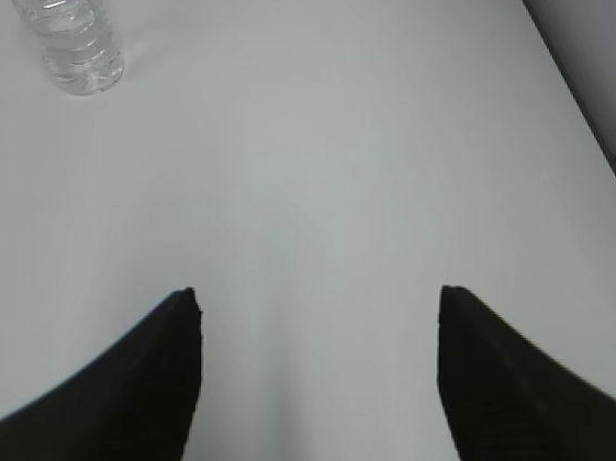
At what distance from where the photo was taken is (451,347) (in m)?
0.109

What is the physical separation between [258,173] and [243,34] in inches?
6.78

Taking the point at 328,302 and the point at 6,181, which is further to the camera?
the point at 6,181

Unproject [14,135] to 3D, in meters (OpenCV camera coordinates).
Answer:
(-0.236, -0.077, 0.442)

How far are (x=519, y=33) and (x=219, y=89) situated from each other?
30.0 centimetres

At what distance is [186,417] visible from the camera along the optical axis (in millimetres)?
111

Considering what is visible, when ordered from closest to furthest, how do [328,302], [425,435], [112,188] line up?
[425,435] < [328,302] < [112,188]

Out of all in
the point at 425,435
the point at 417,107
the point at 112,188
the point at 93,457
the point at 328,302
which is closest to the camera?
the point at 93,457

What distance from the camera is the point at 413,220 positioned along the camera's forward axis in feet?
1.325

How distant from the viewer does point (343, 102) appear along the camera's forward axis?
46.9 centimetres

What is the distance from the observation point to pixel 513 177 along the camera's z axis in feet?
1.403

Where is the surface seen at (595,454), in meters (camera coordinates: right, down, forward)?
(0.033, 0.026, 0.062)

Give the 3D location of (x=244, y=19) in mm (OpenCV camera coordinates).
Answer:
(-63, -209, 529)

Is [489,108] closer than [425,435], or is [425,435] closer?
[425,435]

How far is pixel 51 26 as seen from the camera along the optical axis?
1.361 ft

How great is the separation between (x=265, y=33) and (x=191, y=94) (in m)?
0.105

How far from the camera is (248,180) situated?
16.61 inches

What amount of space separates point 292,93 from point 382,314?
0.219 meters

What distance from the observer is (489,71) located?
49.3cm

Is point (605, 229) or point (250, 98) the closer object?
point (605, 229)

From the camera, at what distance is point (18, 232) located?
0.394 m

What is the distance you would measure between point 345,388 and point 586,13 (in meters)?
0.395

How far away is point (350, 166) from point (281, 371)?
0.569ft
